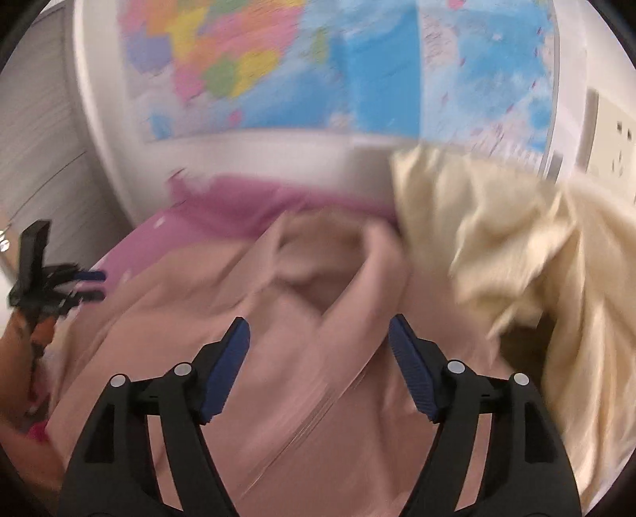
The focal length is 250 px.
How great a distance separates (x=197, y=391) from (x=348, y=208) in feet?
0.856

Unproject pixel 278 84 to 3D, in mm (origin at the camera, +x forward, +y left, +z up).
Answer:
(241, 51, 209)

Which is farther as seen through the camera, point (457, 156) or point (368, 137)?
point (368, 137)

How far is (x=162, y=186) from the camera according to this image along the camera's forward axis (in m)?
0.633

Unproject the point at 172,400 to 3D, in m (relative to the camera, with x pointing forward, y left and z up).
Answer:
(0.053, 0.043, -0.042)

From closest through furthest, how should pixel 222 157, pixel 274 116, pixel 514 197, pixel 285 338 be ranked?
pixel 514 197 < pixel 285 338 < pixel 274 116 < pixel 222 157

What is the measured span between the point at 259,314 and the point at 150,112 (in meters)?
0.622

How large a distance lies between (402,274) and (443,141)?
129 millimetres

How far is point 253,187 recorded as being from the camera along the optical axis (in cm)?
37.6

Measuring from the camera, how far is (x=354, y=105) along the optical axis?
21.4 centimetres

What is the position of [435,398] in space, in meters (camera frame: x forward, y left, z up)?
(0.059, -0.035, -0.043)

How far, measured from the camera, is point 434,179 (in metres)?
0.188

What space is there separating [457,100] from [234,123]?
12.21 inches

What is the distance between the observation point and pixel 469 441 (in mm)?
39

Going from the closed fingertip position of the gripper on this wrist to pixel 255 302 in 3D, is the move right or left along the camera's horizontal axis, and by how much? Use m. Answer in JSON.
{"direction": "left", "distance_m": 0.067}

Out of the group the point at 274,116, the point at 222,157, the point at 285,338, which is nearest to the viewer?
the point at 285,338

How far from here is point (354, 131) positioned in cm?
23.4

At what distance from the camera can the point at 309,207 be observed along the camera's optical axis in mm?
318

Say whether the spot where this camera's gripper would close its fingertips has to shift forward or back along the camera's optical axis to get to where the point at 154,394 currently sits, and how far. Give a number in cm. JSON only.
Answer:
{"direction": "back", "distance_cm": 7.2}

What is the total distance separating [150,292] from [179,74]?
39.9 cm

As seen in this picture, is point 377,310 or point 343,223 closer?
point 377,310

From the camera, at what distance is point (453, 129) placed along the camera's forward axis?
17.3 centimetres

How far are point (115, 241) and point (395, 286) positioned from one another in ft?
4.934

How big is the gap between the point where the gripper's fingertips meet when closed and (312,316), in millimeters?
100

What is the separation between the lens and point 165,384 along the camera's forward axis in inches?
2.30

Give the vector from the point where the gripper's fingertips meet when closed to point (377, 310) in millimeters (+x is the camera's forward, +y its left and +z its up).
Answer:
(60, -44, -6)
